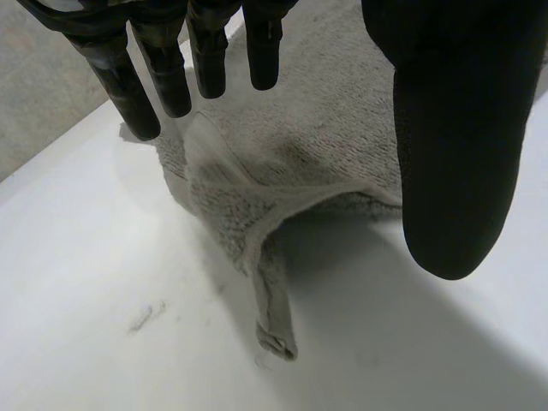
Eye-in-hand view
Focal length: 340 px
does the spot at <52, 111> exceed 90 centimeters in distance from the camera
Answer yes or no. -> No.
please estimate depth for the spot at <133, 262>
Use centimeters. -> 24.0 centimeters.
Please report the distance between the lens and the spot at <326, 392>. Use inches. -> The spot at <326, 392> sits about 5.0 inches away.
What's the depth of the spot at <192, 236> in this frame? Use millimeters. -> Somewhere near 227 millimeters.
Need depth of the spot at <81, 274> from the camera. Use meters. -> Maybe 0.263 meters.
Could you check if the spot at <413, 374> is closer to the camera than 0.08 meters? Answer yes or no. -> No.
